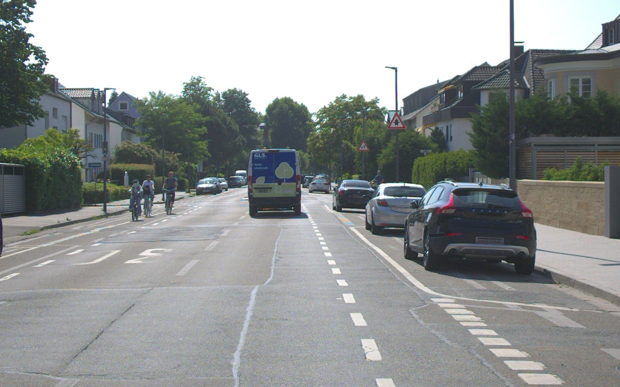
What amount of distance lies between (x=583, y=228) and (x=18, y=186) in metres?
23.7

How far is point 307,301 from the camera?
13727mm

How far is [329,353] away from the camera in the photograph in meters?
9.77

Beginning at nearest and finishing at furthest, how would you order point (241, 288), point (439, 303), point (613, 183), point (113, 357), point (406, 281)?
point (113, 357), point (439, 303), point (241, 288), point (406, 281), point (613, 183)

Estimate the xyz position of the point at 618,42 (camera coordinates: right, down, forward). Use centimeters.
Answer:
(1520, -738, 5579)

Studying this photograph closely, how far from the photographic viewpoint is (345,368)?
9158 mm

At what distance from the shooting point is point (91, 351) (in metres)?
10.0

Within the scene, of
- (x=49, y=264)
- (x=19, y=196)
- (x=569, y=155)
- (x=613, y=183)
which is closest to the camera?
(x=49, y=264)

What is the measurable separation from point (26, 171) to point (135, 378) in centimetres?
4035

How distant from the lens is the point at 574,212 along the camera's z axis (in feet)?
97.3

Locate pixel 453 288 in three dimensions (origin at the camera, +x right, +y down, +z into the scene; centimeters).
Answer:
(199, 131, 1567)

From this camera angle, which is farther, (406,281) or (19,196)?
(19,196)

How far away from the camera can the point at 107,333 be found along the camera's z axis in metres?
11.0

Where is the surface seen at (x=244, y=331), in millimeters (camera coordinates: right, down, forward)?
(-642, 1346, 11117)

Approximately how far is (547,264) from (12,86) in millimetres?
43977

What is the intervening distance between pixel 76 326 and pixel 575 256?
38.7ft

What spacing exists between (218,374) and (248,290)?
20.4 ft

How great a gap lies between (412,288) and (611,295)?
8.65ft

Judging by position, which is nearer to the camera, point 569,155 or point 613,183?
point 613,183

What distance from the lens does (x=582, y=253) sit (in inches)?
854

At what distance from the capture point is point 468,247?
58.5ft

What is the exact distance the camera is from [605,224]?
87.3ft

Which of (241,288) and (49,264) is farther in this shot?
(49,264)
